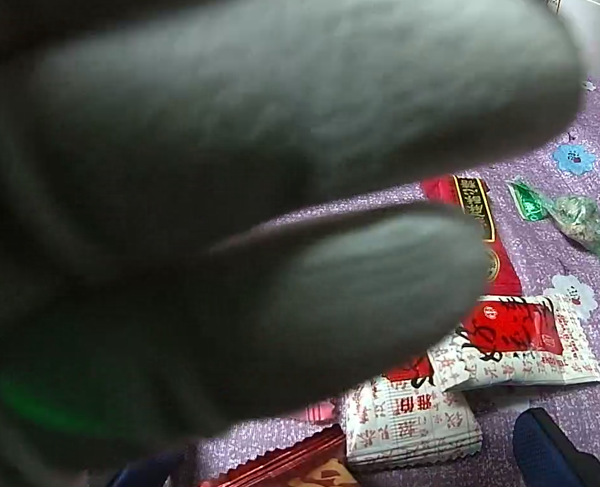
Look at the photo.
Please tell me the depth of the green candy as seen from the camera. Tell me briefly.
It's about 5.5 inches away.

